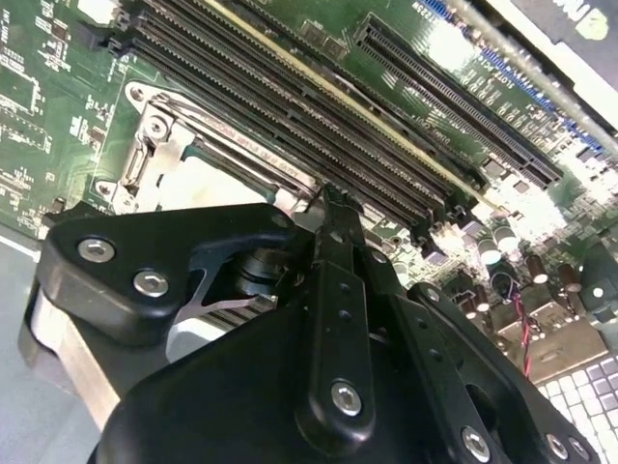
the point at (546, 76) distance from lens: 63 millimeters
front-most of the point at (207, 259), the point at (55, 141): The point at (207, 259)
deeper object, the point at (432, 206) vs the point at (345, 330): The point at (432, 206)
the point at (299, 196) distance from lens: 165 millimeters
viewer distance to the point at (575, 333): 168 millimeters
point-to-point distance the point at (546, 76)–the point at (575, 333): 150 millimeters
